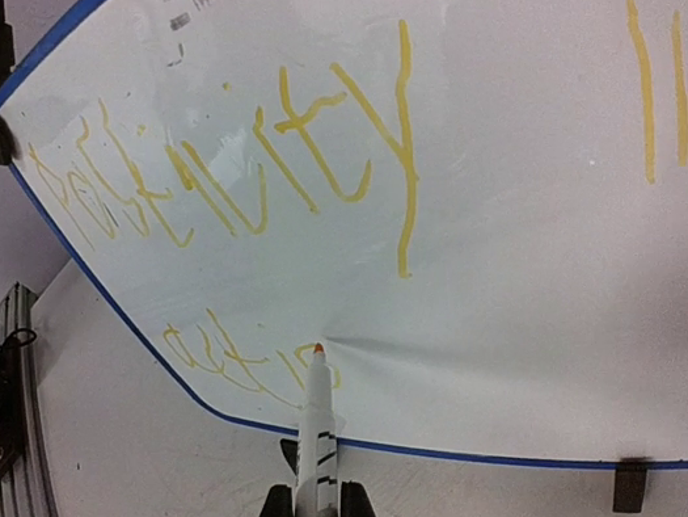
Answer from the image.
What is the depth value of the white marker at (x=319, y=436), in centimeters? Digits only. 11
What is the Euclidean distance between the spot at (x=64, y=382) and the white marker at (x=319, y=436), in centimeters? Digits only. 40
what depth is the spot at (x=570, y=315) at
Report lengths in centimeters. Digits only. 11
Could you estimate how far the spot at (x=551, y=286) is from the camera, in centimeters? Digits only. 11
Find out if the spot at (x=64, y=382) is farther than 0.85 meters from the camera no
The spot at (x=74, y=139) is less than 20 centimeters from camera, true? yes
